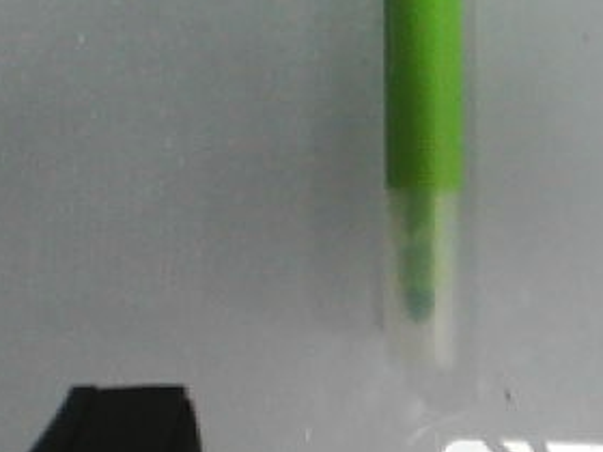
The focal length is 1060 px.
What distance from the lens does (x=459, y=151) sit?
0.23m

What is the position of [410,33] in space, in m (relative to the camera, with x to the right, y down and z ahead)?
(0.022, -0.040, 0.216)

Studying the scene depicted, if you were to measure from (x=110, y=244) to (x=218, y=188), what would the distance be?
0.03 meters

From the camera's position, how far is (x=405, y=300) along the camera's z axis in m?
0.23

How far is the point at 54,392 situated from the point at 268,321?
1.83 inches

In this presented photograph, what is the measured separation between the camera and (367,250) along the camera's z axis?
228mm

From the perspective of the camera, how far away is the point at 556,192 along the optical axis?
8.91 inches

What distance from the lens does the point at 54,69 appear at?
23.0cm

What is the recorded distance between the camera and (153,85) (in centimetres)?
22.9

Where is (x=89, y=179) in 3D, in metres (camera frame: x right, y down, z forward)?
(-0.045, -0.010, 0.230)

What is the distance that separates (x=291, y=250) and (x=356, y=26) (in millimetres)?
50

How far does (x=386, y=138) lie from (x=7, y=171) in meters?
0.08

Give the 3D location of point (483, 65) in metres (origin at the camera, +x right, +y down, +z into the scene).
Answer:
(0.040, -0.035, 0.227)

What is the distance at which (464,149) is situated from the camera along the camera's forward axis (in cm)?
22.7

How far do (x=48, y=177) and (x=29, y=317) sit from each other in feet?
0.10

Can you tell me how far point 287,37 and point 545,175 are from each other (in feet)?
0.21

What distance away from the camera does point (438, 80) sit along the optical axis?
0.21 meters

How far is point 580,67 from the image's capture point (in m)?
0.23
